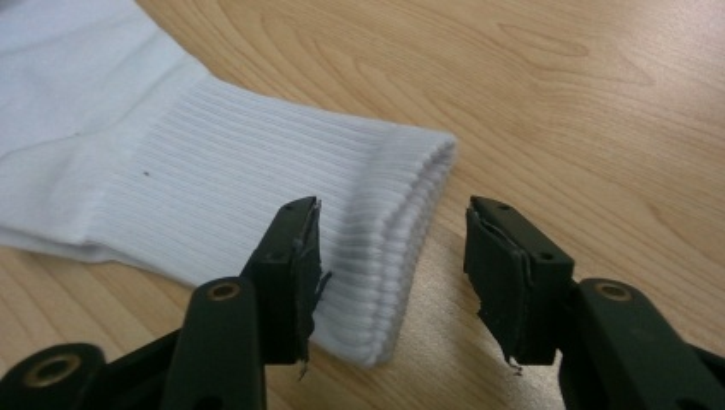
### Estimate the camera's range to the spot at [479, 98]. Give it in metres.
Depth: 0.140 metres.

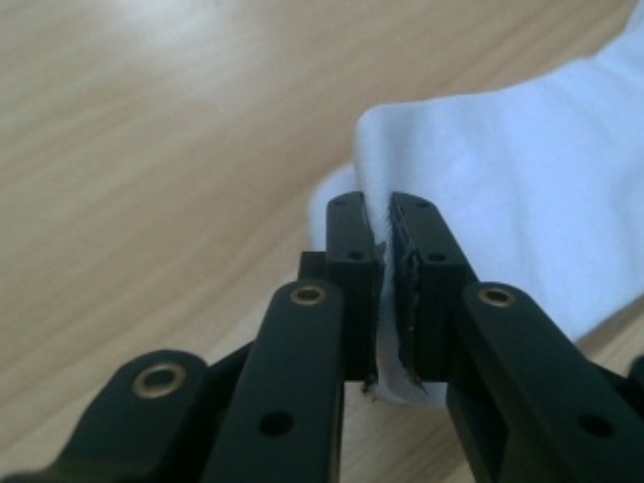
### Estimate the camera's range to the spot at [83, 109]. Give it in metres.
Depth: 0.204 metres.

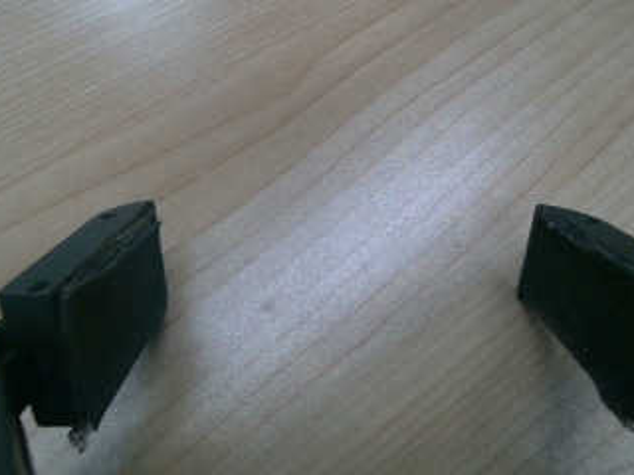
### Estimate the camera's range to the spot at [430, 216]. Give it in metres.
Depth: 0.111 metres.

